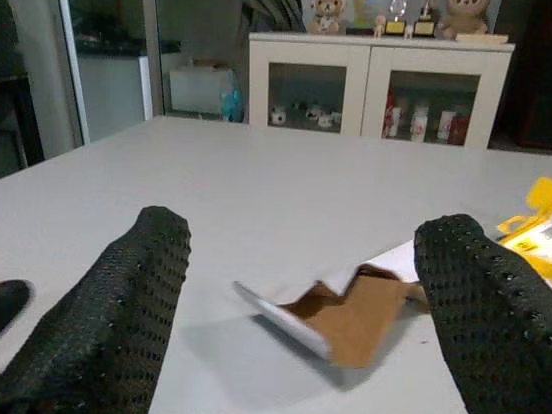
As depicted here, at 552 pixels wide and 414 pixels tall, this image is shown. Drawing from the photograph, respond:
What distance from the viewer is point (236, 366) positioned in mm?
302

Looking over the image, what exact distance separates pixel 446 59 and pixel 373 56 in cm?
19.3

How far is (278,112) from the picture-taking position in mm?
1291

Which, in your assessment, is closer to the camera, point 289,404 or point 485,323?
point 485,323

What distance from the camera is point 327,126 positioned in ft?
4.19

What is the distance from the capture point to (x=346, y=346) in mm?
293

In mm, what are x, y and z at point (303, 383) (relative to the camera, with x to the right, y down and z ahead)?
(19, 126, 291)

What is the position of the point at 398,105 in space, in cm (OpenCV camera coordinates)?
(36.3, -30.2, 119.4)

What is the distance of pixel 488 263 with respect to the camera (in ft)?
0.25

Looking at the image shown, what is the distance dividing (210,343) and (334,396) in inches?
4.07

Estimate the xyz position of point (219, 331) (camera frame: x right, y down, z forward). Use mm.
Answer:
(-47, 102, 333)

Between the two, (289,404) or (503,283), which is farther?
(289,404)

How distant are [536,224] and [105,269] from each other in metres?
0.48

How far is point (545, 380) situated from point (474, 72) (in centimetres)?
118.8

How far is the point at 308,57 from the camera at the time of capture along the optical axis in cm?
116.0

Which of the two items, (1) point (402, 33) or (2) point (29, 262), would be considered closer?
(2) point (29, 262)

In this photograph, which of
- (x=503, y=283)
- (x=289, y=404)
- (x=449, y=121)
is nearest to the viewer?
(x=503, y=283)

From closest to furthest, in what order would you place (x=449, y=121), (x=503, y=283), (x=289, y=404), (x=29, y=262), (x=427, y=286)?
(x=503, y=283), (x=427, y=286), (x=289, y=404), (x=29, y=262), (x=449, y=121)

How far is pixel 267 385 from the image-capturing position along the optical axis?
0.29 meters

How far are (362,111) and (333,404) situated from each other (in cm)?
103.1

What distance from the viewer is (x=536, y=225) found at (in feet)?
1.44

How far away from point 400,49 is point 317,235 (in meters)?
0.82

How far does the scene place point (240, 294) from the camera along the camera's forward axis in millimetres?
358
